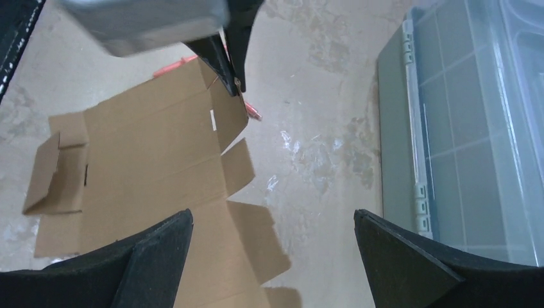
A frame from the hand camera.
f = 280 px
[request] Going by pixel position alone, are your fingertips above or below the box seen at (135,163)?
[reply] below
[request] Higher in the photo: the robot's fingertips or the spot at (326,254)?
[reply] the robot's fingertips
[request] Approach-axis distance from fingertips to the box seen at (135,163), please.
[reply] 14.2 cm
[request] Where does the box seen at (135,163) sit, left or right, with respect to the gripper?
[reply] left
